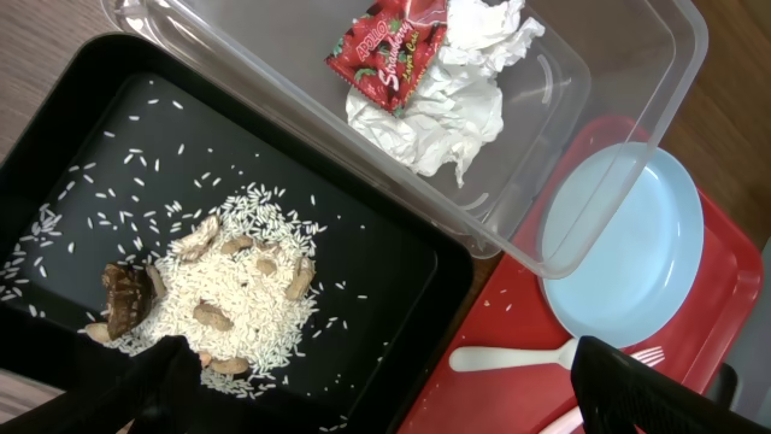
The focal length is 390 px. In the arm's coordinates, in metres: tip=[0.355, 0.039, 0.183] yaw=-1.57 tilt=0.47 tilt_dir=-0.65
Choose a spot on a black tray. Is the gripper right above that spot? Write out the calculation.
Black tray: at (400, 264)
Where the gripper would land: (305, 243)
Error right in the image ≈ 0.073 m
Error up in the image ≈ -0.019 m
Image right, in the arm's axes = (cos(yaw), sin(yaw)) = (cos(-1.57), sin(-1.57)) = (0.001, -1.000)
Image up, in the arm's axes = (-sin(yaw), cos(yaw)) = (1.000, 0.001)
Move = error right * image right + error up * image up = 0.073 * (0.001, -1.000) + (-0.019) * (1.000, 0.001) = (-0.019, -0.073) m
Goal = tip + move = (0.355, 0.039) + (-0.019, -0.073) = (0.336, -0.034) m
Distance to move = sqrt((-0.019)^2 + (-0.073)^2) = 0.075 m
Lined up (within 0.02 m)? 0.075 >= 0.02, so no
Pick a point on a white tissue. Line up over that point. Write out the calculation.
White tissue: at (451, 121)
Where the gripper would land: (305, 243)
Error right in the image ≈ 0.103 m
Error up in the image ≈ 0.088 m
Image right, in the arm's axes = (cos(yaw), sin(yaw)) = (cos(-1.57), sin(-1.57)) = (0.001, -1.000)
Image up, in the arm's axes = (-sin(yaw), cos(yaw)) = (1.000, 0.001)
Move = error right * image right + error up * image up = 0.103 * (0.001, -1.000) + 0.088 * (1.000, 0.001) = (0.088, -0.103) m
Goal = tip + move = (0.355, 0.039) + (0.088, -0.103) = (0.443, -0.064) m
Distance to move = sqrt(0.088^2 + (-0.103)^2) = 0.135 m
Lined up before the move (within 0.02 m)? 0.135 >= 0.02, so no
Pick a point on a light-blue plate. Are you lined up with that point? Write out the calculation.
Light-blue plate: at (614, 301)
Where the gripper would land: (305, 243)
Error right in the image ≈ 0.290 m
Error up in the image ≈ -0.066 m
Image right, in the arm's axes = (cos(yaw), sin(yaw)) = (cos(-1.57), sin(-1.57)) = (0.001, -1.000)
Image up, in the arm's axes = (-sin(yaw), cos(yaw)) = (1.000, 0.001)
Move = error right * image right + error up * image up = 0.290 * (0.001, -1.000) + (-0.066) * (1.000, 0.001) = (-0.066, -0.290) m
Goal = tip + move = (0.355, 0.039) + (-0.066, -0.290) = (0.289, -0.251) m
Distance to move = sqrt((-0.066)^2 + (-0.290)^2) = 0.297 m
Lined up (within 0.02 m)? 0.297 >= 0.02, so no
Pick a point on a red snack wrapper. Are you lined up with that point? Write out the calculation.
Red snack wrapper: at (383, 52)
Where the gripper would land: (305, 243)
Error right in the image ≈ 0.047 m
Error up in the image ≈ 0.127 m
Image right, in the arm's axes = (cos(yaw), sin(yaw)) = (cos(-1.57), sin(-1.57)) = (0.001, -1.000)
Image up, in the arm's axes = (-sin(yaw), cos(yaw)) = (1.000, 0.001)
Move = error right * image right + error up * image up = 0.047 * (0.001, -1.000) + 0.127 * (1.000, 0.001) = (0.127, -0.047) m
Goal = tip + move = (0.355, 0.039) + (0.127, -0.047) = (0.482, -0.008) m
Distance to move = sqrt(0.127^2 + (-0.047)^2) = 0.135 m
Lined up (within 0.02 m)? 0.135 >= 0.02, so no
